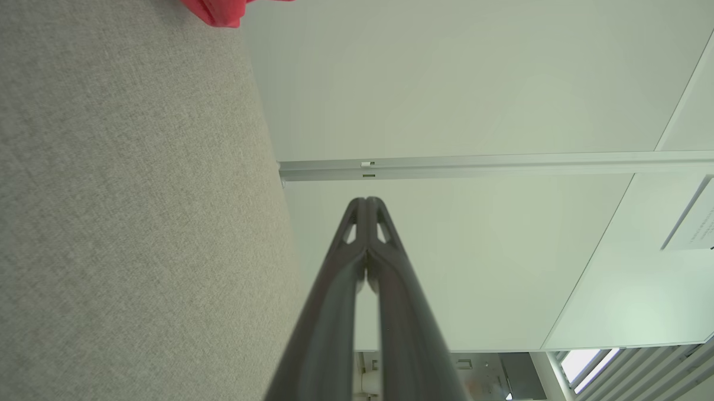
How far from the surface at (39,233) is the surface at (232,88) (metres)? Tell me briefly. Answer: It's about 0.218 m.
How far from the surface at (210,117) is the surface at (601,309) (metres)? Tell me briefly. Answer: It's about 1.229 m.
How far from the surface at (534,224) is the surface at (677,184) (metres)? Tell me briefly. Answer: It's about 0.327 m.
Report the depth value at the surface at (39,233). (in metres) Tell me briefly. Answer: Around 0.114 m.
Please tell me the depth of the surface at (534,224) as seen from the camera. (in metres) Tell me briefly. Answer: Approximately 0.758 m.
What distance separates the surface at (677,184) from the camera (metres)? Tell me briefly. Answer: Somewhere near 0.649 m.
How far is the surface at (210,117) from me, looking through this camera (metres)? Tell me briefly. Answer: 0.244 m.
